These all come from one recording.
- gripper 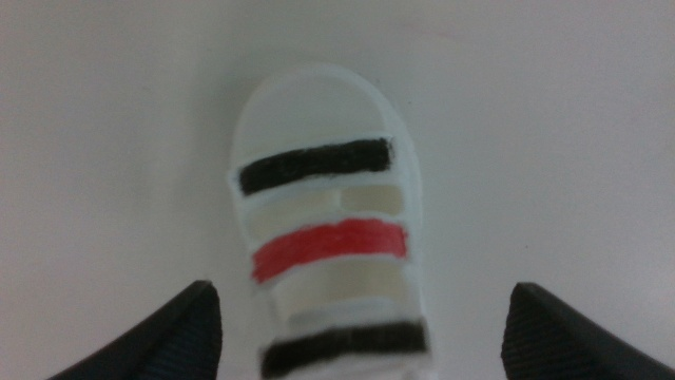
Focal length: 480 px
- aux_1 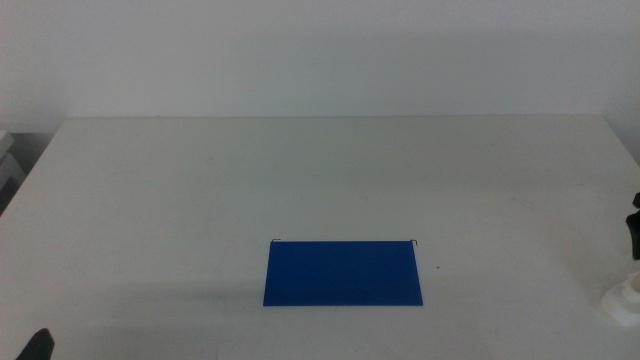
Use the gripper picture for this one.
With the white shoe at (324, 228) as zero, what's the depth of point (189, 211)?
4.9 cm.
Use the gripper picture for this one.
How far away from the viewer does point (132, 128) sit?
16.1 cm.
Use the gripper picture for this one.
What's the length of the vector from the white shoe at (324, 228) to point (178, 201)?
7.0 cm.
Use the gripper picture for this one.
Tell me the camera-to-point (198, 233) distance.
16.3 cm.
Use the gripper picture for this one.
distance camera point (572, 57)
14.4 cm.
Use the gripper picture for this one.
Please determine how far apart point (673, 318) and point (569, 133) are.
7.0 cm.
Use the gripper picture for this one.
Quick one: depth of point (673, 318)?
15.3 cm.
